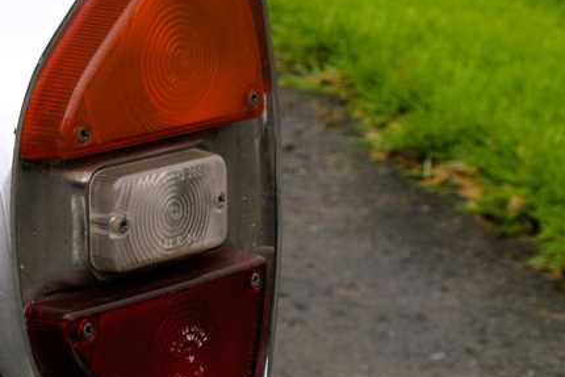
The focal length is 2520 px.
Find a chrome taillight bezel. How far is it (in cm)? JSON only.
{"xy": [50, 199], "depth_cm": 103.3}
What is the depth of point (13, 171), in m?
1.01
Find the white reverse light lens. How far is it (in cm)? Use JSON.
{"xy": [157, 210], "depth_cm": 106.3}
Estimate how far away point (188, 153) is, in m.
1.09
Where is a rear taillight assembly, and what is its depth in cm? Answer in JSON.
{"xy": [132, 201], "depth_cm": 105.3}
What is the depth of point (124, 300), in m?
1.06
